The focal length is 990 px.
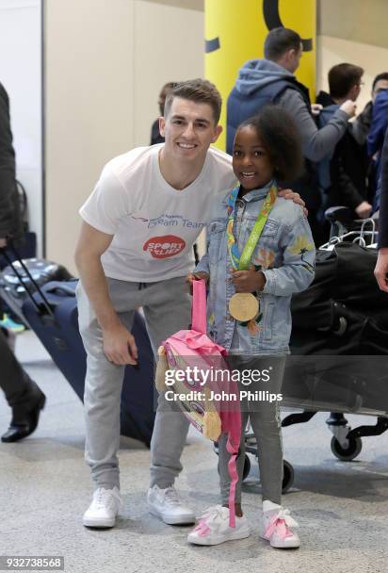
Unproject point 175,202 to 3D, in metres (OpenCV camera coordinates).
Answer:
(-0.05, -0.24, 2.82)

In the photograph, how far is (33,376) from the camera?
5.61 metres

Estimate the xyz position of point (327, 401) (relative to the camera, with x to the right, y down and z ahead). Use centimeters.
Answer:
(43, 37, 321)

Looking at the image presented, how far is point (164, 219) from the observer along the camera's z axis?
284 cm

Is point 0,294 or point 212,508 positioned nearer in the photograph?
point 212,508

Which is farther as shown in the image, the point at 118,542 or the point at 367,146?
the point at 367,146

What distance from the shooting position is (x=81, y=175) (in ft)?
27.9

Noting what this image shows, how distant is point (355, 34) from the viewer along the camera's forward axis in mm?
10174

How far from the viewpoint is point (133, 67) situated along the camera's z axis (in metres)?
8.74

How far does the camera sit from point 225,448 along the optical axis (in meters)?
2.77

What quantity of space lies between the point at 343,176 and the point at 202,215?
212 centimetres

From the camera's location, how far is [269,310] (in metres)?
2.68

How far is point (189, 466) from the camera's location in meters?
3.68

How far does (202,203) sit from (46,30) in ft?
18.7

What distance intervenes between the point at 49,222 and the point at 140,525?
5649mm

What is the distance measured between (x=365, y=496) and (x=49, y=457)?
1250 mm

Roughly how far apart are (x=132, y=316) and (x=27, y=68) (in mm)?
5498

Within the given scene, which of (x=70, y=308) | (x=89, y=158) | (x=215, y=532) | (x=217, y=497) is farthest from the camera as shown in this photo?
(x=89, y=158)

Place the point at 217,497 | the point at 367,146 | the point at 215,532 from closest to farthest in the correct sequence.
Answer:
the point at 215,532 → the point at 217,497 → the point at 367,146

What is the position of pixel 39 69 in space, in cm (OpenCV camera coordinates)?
(-127, -178, 813)

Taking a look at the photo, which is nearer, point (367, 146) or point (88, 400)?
point (88, 400)

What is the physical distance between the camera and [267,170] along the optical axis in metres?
2.73

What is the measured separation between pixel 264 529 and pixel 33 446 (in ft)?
4.70
